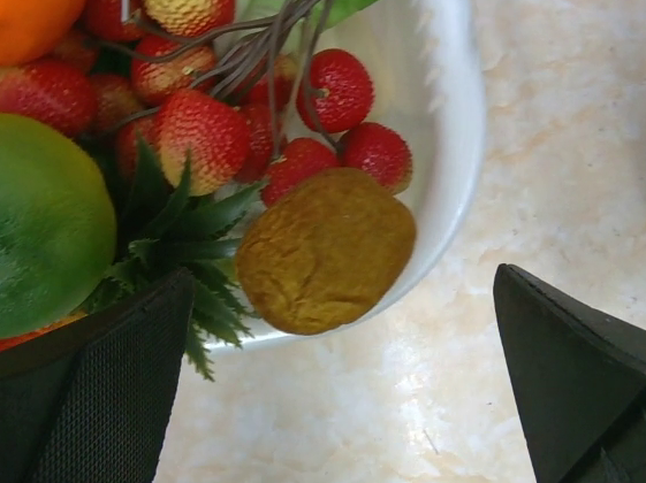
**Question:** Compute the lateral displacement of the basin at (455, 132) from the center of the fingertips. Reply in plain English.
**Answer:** The left/right gap between the gripper fingers and the basin at (455, 132) measures 4.3 cm right.

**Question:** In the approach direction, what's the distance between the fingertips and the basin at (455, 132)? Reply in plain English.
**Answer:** For the fingertips to be even with the basin at (455, 132), the arm must advance 7.2 cm.

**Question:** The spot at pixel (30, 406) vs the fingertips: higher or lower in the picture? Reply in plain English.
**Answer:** The spot at pixel (30, 406) is lower in the picture.

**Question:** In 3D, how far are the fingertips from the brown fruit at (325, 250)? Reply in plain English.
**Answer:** The distance separating the brown fruit at (325, 250) from the fingertips is 2.0 cm.

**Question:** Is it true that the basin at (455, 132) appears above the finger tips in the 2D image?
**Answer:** Yes.

